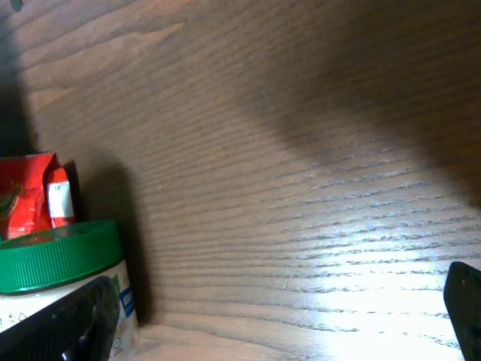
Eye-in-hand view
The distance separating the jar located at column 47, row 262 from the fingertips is 13.8 cm.
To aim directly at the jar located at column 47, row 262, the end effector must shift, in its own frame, down.
